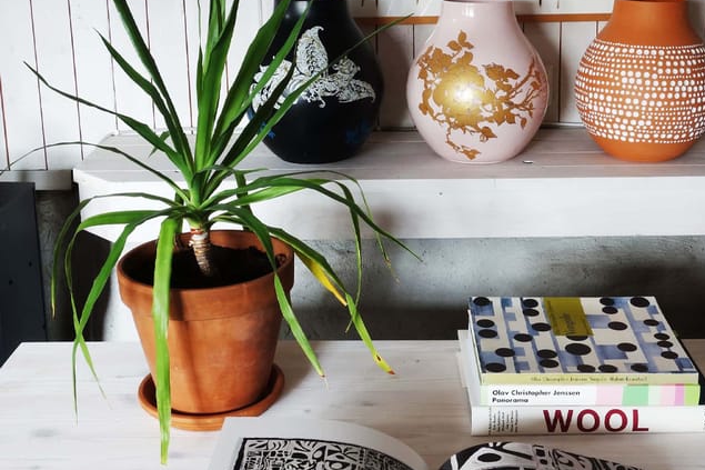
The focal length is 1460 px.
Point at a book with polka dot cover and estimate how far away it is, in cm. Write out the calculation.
Pixel: (575, 340)
Edge pixels: (471, 333), (684, 349)
Size in the image = sqrt((684 - 471)**2 + (349 - 333)**2) = 214 px
Actual size ~ 28.1 cm
Distance = focal length * actual size / size in the image = 1460 * 28.1 / 214 = 191.7 cm
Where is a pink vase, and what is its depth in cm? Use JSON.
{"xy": [477, 83], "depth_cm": 244.6}
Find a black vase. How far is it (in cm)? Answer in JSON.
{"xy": [335, 87], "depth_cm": 243.3}
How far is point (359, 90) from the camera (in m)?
2.46
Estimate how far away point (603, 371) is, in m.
1.83
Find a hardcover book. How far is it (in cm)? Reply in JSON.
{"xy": [575, 411], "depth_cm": 181.8}
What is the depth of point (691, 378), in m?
1.82
